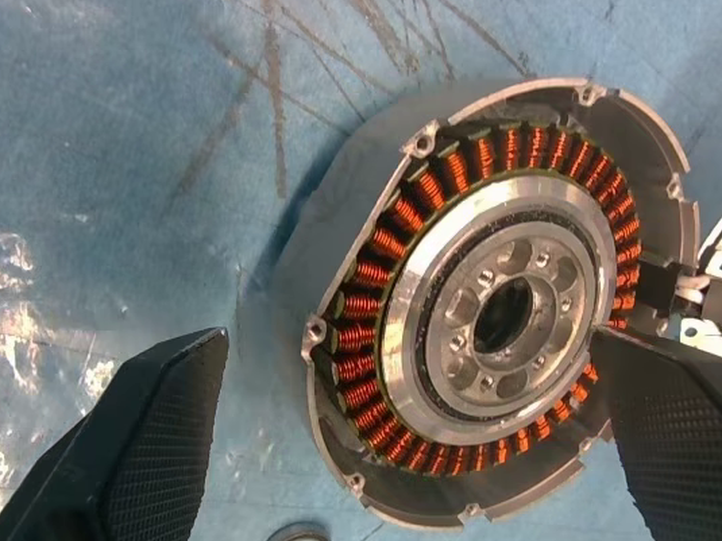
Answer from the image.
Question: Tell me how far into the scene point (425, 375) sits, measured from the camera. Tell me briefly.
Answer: Maybe 11.8 cm.

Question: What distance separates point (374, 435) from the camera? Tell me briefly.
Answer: 11.8 cm from the camera.

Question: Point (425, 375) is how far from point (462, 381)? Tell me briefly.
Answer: Roughly 1.1 cm.

